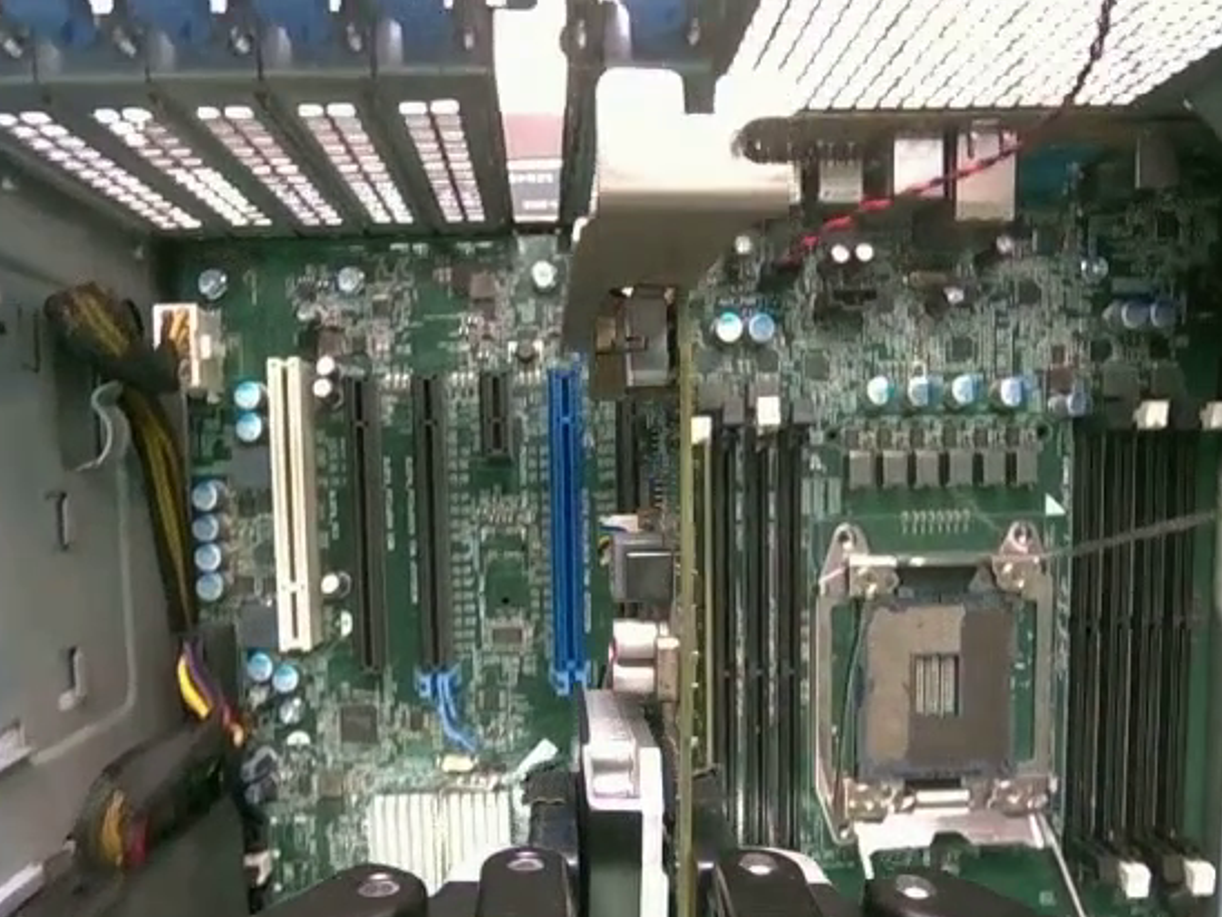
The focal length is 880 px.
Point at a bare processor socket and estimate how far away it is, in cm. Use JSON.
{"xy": [930, 690], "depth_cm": 27.7}
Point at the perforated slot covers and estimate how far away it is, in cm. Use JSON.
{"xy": [286, 157], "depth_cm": 19.8}
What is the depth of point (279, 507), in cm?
25.8
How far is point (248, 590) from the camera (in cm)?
27.2
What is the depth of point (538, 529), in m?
0.27
